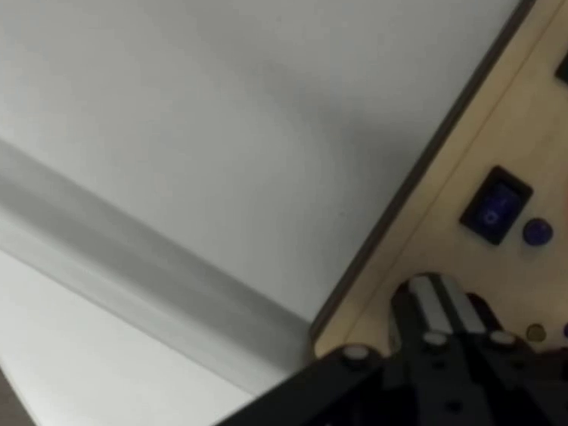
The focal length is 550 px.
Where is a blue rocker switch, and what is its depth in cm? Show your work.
Position in the image: (496, 205)
Endpoints: (478, 234), (514, 176)
Span in pixels = sqrt((514 - 478)^2 + (234 - 176)^2) = 68 px
True span: about 2.1 cm
Distance = focal length * true span / span in pixels = 550 * 2.1 / 68 = 17.0 cm
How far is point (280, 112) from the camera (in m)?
0.196
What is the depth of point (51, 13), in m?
0.190
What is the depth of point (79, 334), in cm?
20.5
